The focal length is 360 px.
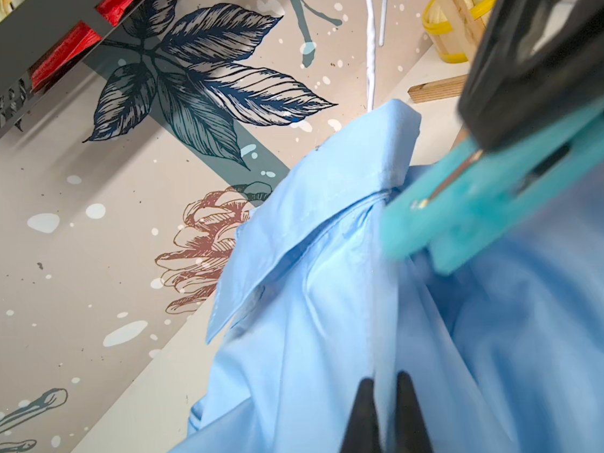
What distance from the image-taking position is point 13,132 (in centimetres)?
55.6

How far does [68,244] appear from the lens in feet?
2.053

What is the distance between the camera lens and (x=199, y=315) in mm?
647

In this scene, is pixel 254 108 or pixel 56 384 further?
pixel 56 384

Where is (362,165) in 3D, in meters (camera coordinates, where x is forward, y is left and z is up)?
(0.142, -0.025, 0.023)

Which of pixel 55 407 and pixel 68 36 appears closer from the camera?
pixel 68 36

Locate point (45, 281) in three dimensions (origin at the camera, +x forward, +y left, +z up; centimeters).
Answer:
(63.4, 36.5, -6.9)

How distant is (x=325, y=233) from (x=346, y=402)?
0.199 ft

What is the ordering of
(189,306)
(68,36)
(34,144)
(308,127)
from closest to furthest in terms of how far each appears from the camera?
(68,36)
(34,144)
(308,127)
(189,306)

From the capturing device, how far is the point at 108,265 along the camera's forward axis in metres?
0.651

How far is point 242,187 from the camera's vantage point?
2.179ft

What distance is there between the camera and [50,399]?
2.281 ft

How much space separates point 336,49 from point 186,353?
52.0 cm

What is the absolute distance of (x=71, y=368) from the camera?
688mm

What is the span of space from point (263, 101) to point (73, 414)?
0.570 metres

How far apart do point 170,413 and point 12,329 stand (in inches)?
10.98

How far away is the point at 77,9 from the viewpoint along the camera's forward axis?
376mm
